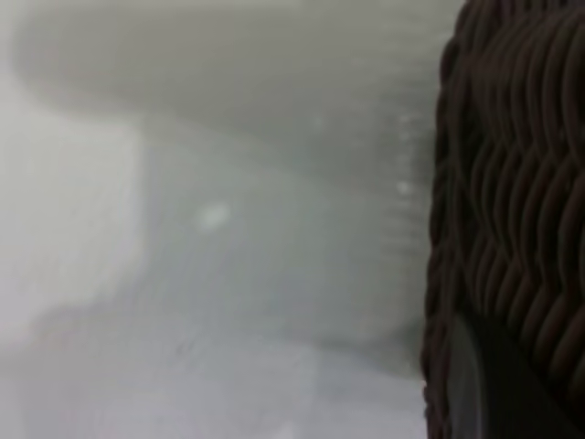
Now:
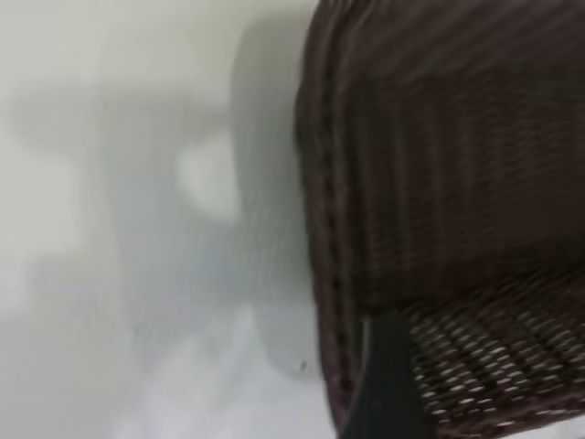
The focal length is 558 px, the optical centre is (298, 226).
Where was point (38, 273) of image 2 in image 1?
[62, 193]
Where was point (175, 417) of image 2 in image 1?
out of view
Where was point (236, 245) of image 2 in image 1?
[381, 266]
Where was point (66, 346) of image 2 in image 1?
[58, 332]
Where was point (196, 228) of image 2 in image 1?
[335, 216]
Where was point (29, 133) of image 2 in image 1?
out of view
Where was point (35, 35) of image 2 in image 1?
out of view
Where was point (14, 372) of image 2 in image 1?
out of view
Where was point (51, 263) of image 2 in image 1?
[90, 185]
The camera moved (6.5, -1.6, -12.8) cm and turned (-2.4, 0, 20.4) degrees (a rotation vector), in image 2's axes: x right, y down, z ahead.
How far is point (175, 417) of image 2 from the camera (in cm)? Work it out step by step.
Match in image 1: out of view, so can't triangulate
Depth ≈ 31.8 cm
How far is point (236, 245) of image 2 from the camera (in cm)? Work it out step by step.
Match in image 1: (381, 266)
Lens distortion: small
Corrected for the turn = (381, 266) rotated by (2.4, 0, -20.4) degrees = (386, 212)
Parallax in x = 386 - 236 = 150 px
Pixels from centre = 386 - 298 = 88 px
Depth = (focal length · move right - pixels from centre · move ahead) / parallax = (558 · 6.5 - 88 · (-12.8)) / 150 = (3627 - (-1126.4)) / 150 = 4753.4 / 150 = 31.7 cm
